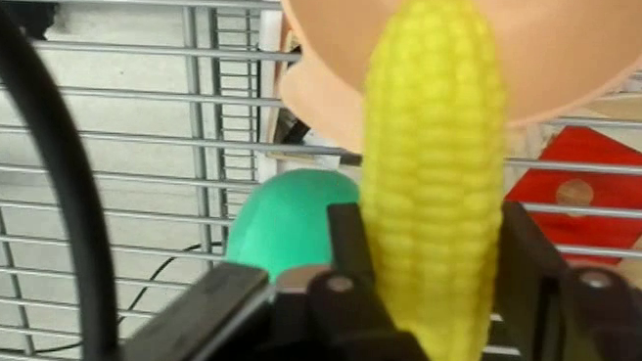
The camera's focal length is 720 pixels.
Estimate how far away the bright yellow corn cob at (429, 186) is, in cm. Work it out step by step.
True size ≈ 3.0 cm
Endpoints: (360, 184), (501, 190)
Size in the image = √((501 - 360)² + (190 - 184)²) = 141 px
Distance = focal length × true size / size in the image = 720 × 3.0 / 141 = 15.3 cm
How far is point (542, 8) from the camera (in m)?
0.247
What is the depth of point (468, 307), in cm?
15.4
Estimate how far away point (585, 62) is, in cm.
22.9
